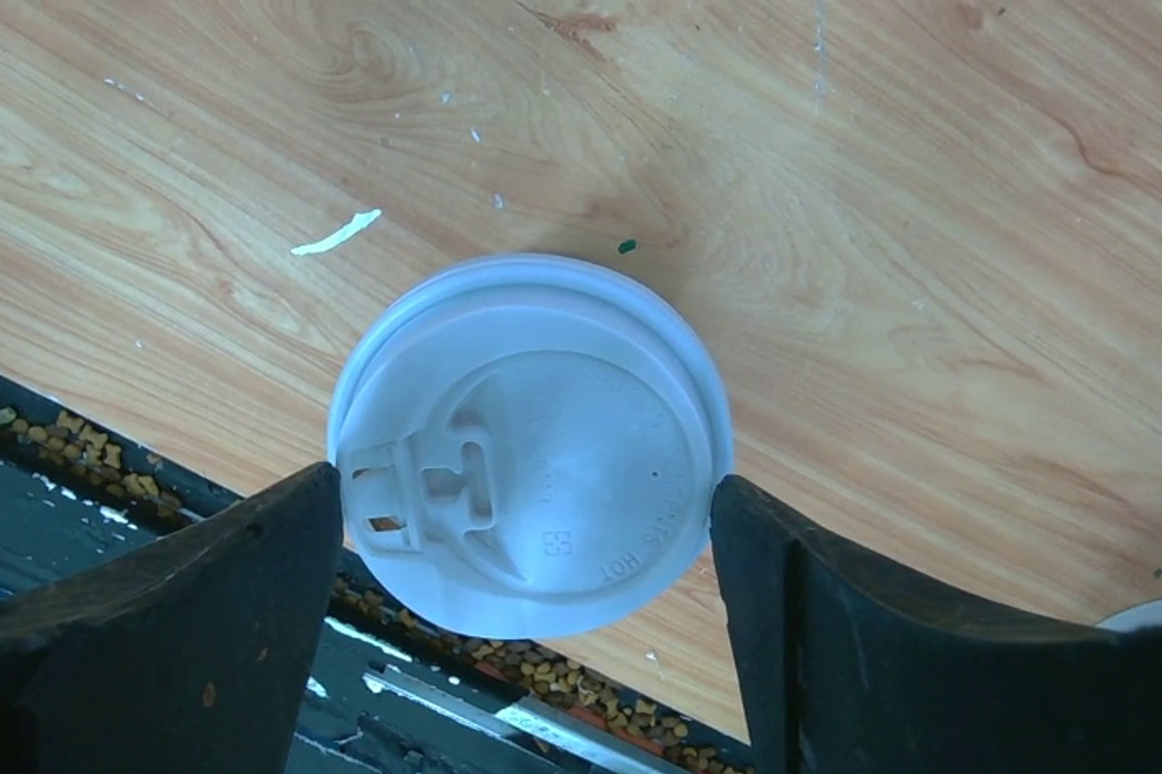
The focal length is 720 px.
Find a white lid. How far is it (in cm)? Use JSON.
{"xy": [527, 439], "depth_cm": 14.6}
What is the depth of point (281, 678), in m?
0.117
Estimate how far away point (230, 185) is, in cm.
23.1
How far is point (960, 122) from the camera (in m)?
0.213
